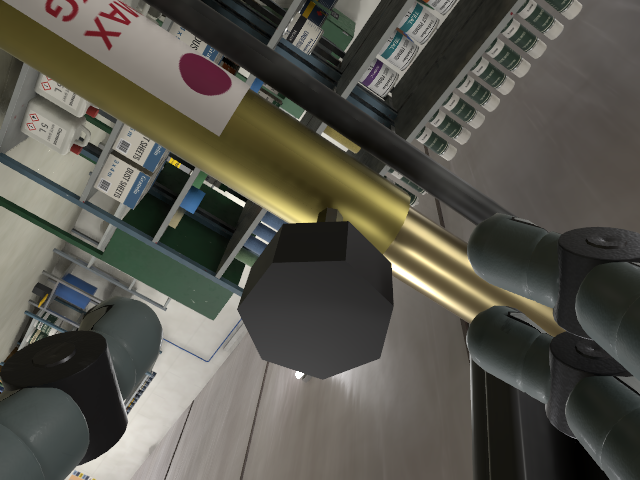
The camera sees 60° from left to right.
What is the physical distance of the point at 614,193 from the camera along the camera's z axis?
7.068 ft

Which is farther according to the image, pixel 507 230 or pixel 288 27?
pixel 288 27

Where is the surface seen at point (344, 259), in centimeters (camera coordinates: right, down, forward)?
(0.5, 0.4, 11.6)

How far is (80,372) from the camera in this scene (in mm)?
96

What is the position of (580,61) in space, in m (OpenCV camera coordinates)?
(1.417, -0.971, 3.003)

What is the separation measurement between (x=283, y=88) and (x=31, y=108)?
8.612 ft

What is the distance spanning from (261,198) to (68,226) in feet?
20.48

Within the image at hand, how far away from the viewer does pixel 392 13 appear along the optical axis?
7.002 feet

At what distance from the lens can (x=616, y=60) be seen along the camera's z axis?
8.811ft

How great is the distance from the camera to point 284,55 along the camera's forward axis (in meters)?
2.49

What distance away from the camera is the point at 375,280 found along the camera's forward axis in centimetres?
12.1

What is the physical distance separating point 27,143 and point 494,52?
2.59 m

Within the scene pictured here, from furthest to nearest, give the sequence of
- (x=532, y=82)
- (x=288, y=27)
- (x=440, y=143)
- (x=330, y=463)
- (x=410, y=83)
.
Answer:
1. (x=532, y=82)
2. (x=330, y=463)
3. (x=410, y=83)
4. (x=440, y=143)
5. (x=288, y=27)

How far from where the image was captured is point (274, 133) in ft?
0.52

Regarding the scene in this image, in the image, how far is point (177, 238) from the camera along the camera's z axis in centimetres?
280.3

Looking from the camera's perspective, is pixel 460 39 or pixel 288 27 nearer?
pixel 288 27

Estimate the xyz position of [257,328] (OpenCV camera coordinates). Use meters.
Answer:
(-0.014, 0.020, 0.127)

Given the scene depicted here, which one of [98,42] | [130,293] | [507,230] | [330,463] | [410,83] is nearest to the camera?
[507,230]

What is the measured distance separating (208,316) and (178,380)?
15.657 feet

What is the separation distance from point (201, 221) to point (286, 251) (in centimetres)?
292.6

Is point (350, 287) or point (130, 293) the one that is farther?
point (130, 293)

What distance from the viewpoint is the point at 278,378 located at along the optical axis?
4.66 m

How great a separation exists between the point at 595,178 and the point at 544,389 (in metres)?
2.48
